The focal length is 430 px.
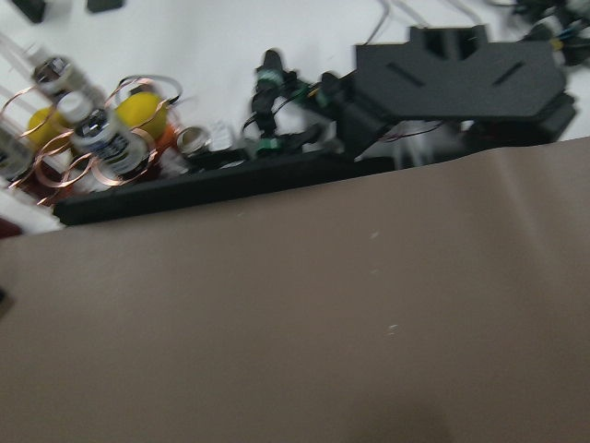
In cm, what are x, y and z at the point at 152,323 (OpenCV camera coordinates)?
(-16.3, 11.3, 48.8)

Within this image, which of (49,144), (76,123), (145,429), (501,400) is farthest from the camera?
(49,144)

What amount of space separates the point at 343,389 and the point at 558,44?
0.523 metres

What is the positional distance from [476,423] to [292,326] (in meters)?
0.198

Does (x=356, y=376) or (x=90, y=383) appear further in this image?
(x=90, y=383)

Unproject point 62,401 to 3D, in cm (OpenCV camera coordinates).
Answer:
(-25.9, 19.7, 47.4)

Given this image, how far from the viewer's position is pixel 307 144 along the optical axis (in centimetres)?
56.7

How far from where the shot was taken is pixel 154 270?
51.1 centimetres

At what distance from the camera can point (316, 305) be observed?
464 mm

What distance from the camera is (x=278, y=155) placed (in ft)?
1.796

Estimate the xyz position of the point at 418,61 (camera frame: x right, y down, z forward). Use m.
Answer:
(0.148, -0.197, 0.519)

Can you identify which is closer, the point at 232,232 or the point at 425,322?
the point at 425,322

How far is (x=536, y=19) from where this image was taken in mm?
627

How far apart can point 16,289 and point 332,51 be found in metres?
0.566

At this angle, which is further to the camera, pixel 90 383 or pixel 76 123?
pixel 76 123

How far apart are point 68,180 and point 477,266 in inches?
21.00

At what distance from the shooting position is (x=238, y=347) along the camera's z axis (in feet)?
1.517

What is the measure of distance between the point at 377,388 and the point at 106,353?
30.2 centimetres

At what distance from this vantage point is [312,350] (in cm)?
44.8

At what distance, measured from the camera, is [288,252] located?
1.612 feet

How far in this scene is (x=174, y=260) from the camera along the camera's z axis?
0.511 m

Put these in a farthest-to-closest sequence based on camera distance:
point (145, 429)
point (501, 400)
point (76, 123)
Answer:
point (76, 123)
point (145, 429)
point (501, 400)

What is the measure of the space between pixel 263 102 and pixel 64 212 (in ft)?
0.965
